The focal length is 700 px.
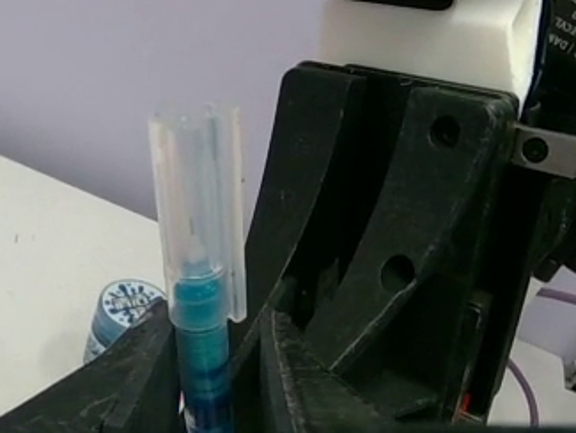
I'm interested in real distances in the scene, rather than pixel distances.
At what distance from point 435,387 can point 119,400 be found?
0.349 ft

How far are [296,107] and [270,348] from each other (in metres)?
0.078

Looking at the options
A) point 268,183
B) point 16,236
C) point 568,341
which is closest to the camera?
point 268,183

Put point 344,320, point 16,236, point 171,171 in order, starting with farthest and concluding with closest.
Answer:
point 16,236 → point 344,320 → point 171,171

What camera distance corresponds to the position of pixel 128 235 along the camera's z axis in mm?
756

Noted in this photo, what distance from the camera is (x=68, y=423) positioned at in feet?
0.269

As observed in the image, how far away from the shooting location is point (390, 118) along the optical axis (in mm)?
175

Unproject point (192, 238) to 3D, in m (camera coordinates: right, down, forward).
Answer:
(-0.016, 0.004, 0.118)

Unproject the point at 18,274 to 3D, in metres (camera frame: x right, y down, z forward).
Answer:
(-0.257, 0.055, 0.647)

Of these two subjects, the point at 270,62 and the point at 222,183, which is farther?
the point at 270,62

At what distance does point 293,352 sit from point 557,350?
2.612ft

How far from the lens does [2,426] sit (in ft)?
0.265

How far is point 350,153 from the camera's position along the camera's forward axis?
0.176m

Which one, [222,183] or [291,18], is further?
[291,18]

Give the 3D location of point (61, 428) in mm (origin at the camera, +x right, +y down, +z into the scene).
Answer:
(-27, 25, 80)

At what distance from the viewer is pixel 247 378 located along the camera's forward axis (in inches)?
6.00

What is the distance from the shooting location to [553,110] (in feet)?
0.752

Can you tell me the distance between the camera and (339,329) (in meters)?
0.156

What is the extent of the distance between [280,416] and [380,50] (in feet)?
0.382

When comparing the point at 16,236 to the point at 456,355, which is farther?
the point at 16,236

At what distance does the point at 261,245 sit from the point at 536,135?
0.230ft

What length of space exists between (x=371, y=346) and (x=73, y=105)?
2.279 ft

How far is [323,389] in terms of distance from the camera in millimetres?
97
